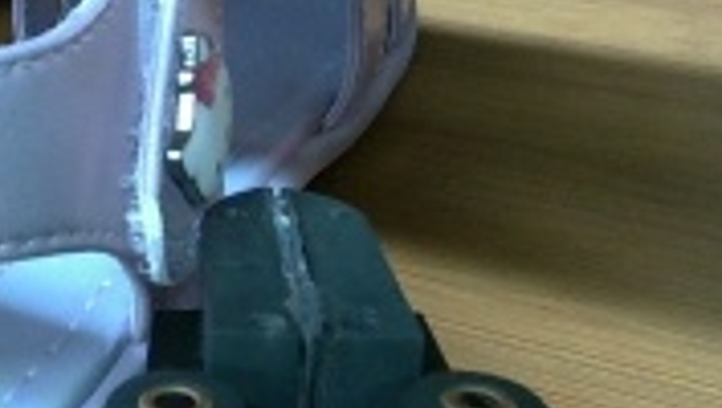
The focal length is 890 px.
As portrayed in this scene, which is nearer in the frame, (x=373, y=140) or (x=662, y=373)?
(x=662, y=373)

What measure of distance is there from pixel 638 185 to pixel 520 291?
0.04 meters

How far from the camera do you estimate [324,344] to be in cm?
7.1

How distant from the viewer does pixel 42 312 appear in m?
0.11

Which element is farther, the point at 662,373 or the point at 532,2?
the point at 532,2

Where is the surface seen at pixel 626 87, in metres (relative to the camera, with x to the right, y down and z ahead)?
(0.050, -0.023, 0.184)

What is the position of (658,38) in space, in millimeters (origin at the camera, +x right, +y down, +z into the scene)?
(61, -35, 199)

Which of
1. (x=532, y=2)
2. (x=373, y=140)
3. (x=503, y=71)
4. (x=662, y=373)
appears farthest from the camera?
(x=532, y=2)

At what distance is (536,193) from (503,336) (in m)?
0.03

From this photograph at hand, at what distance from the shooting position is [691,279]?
14.3 cm

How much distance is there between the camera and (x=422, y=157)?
0.536ft

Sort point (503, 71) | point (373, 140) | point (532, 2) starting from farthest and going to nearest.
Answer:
point (532, 2), point (503, 71), point (373, 140)

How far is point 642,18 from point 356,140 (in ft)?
0.26

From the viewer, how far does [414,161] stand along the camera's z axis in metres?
0.16

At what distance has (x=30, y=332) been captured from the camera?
99mm

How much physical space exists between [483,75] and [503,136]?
0.02m

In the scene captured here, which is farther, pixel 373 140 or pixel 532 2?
pixel 532 2

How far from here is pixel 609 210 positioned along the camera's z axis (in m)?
0.15

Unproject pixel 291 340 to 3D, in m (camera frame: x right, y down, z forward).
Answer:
(-0.006, 0.011, 0.071)

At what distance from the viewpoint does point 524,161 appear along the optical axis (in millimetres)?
164

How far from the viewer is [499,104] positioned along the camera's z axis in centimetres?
17.8
